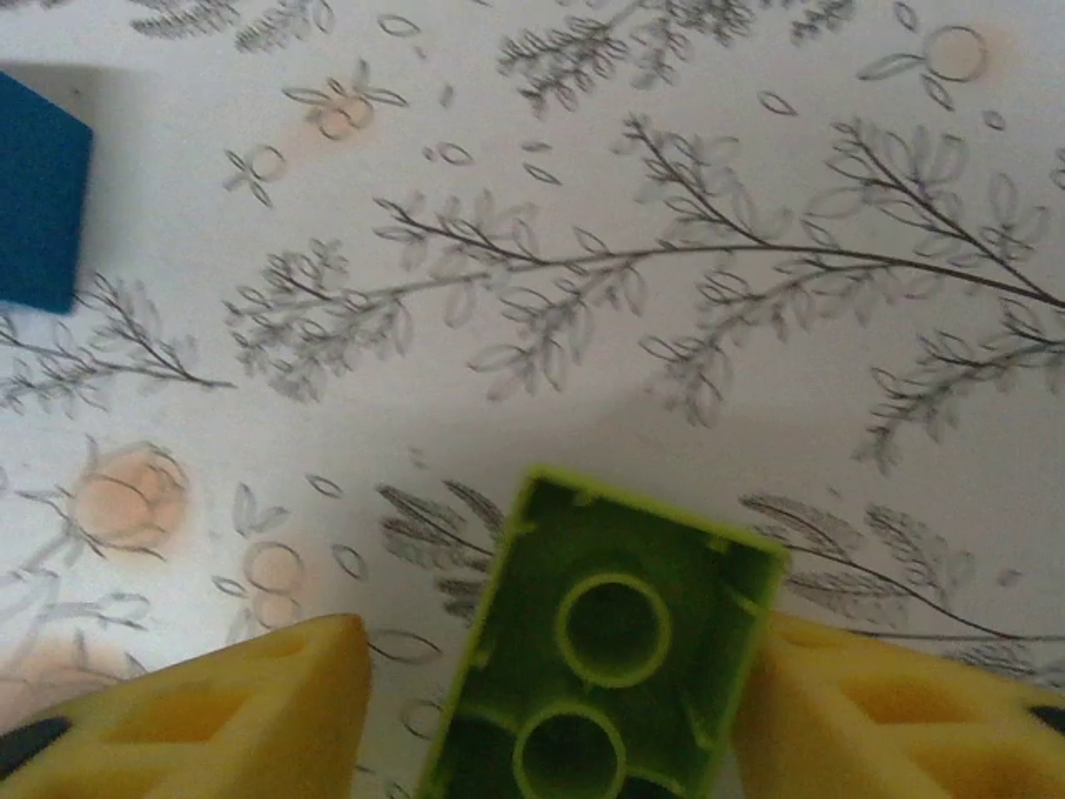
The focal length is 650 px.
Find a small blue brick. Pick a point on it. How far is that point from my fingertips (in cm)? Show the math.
Where the fingertips would meet: at (545, 646), depth ≈ 9.3 cm
Small blue brick: at (45, 145), depth ≈ 9.6 cm
Forward = object depth − fingertip depth = 9.6 − 9.3 = 0.3 cm
Right of the fingertips ≈ -7.5 cm
Down from the fingertips ≈ -7.4 cm
Distance = √(forward² + right² + down²) = √(0.3² + (-7.5)² + (-7.4)²) = 10.5 cm
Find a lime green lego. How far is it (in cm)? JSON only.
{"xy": [623, 615], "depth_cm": 8.5}
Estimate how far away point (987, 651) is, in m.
0.092
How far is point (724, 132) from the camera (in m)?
0.099
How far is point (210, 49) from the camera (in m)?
0.106
